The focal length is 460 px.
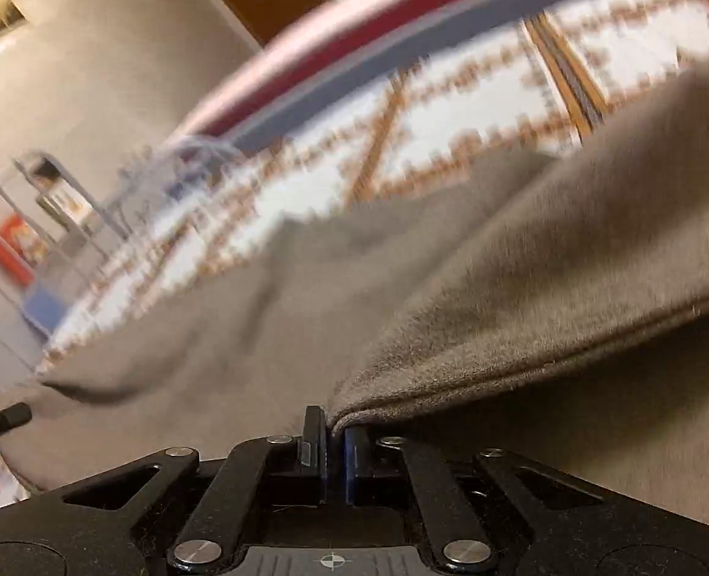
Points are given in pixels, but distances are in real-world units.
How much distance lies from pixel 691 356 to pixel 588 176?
0.065 meters

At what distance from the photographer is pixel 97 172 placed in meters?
2.448

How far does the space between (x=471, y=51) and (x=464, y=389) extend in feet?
1.587

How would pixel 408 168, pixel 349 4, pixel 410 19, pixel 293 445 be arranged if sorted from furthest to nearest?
pixel 349 4 → pixel 410 19 → pixel 408 168 → pixel 293 445

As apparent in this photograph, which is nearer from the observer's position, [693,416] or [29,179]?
[693,416]

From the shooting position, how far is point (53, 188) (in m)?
2.188

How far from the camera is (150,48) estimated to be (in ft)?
9.622

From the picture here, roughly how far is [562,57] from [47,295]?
214.0 cm

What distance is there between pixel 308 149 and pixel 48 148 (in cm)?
250.6

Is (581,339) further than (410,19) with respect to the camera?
No

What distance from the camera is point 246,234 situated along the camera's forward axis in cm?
45.6

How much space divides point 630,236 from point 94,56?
345.3 centimetres

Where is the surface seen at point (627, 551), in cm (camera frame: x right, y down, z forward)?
(4.0, 3.7, 4.9)

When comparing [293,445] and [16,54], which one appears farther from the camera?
[16,54]

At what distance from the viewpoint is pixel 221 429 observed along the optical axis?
21.1 centimetres

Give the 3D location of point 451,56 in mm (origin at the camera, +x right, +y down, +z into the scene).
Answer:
(121, -285, 505)

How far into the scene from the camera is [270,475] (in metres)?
0.085

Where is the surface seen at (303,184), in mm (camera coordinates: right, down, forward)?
(-52, -106, 462)

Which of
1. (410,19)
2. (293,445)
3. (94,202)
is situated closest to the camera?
(293,445)

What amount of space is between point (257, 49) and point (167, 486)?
14.951ft

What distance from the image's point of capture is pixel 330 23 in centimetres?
122.6

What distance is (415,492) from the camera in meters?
0.072

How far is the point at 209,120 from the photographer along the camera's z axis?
1.305 metres
